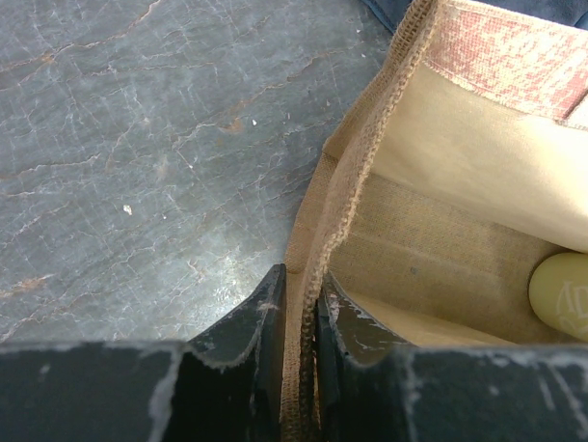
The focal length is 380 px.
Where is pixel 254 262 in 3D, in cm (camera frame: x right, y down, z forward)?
(-3.7, 4.0, 35.9)

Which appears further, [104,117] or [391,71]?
[104,117]

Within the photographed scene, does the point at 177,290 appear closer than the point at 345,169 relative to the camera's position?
No

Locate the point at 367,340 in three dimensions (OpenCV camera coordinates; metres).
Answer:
(0.015, 0.025, 0.077)

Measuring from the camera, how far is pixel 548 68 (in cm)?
11.9

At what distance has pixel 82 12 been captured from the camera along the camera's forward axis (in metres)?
0.35

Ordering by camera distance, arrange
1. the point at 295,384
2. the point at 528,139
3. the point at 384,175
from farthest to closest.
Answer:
the point at 384,175, the point at 528,139, the point at 295,384

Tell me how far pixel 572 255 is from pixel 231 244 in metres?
0.31

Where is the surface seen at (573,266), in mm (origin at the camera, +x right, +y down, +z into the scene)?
(241, 40, 314)

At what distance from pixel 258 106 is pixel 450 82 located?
0.817 ft

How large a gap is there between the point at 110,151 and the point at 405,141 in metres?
0.28

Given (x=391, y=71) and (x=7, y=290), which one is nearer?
(x=391, y=71)

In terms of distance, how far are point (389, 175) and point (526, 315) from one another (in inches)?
7.86

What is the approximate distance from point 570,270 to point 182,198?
35.2cm

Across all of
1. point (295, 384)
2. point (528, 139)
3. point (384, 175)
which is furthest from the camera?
point (384, 175)

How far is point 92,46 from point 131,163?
0.11m

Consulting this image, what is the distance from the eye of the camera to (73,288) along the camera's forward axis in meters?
0.35

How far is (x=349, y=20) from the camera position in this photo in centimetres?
35.8

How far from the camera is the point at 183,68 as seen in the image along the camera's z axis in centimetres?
35.4

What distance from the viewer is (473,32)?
112 mm

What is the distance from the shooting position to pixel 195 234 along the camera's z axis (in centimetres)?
35.7

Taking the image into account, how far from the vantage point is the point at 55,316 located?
1.165ft

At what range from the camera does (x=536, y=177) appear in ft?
0.60
